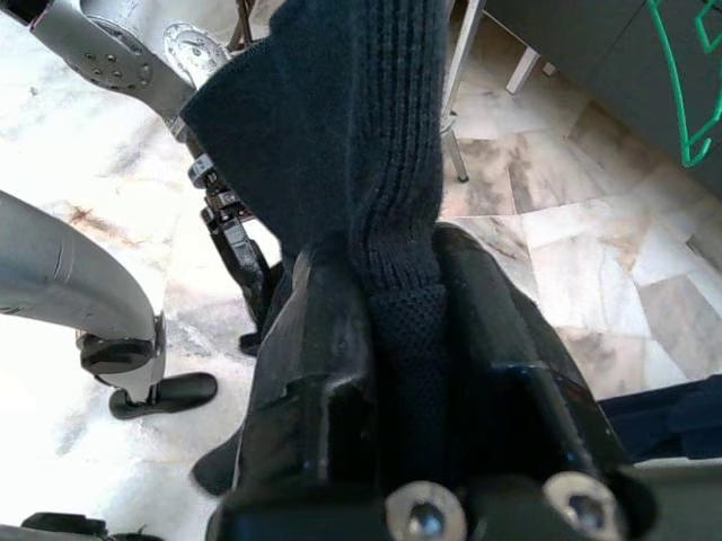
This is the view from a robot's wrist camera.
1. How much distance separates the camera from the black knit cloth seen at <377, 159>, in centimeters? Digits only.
6.6
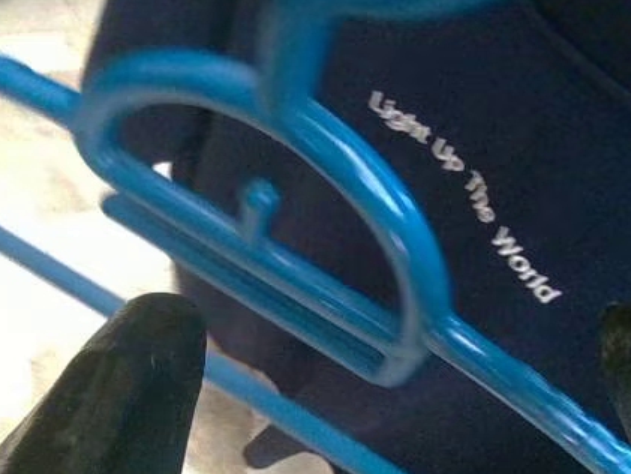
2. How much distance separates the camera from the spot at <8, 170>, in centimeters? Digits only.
84.9
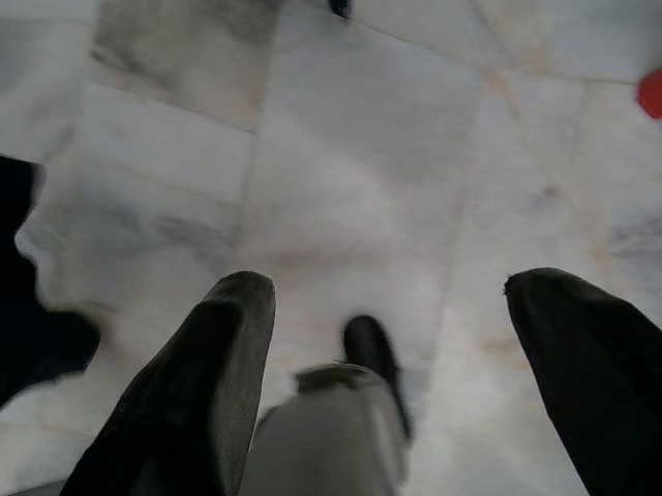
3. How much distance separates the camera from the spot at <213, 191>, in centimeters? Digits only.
64.0
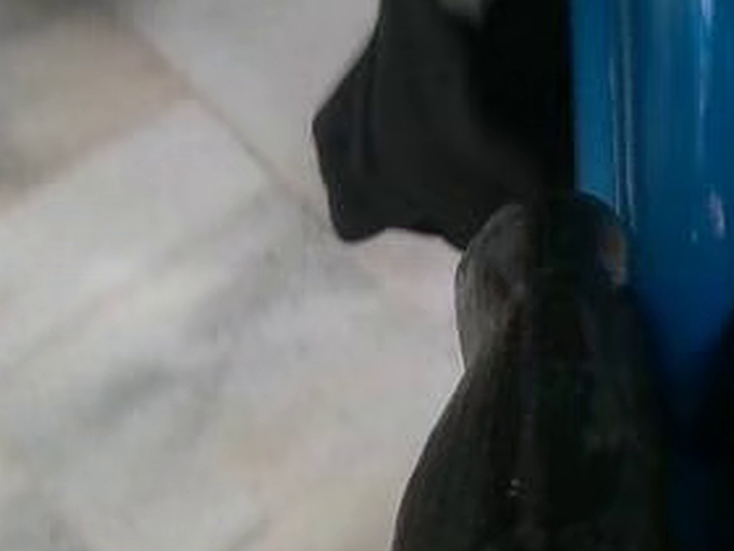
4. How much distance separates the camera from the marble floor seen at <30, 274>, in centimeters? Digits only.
88.8
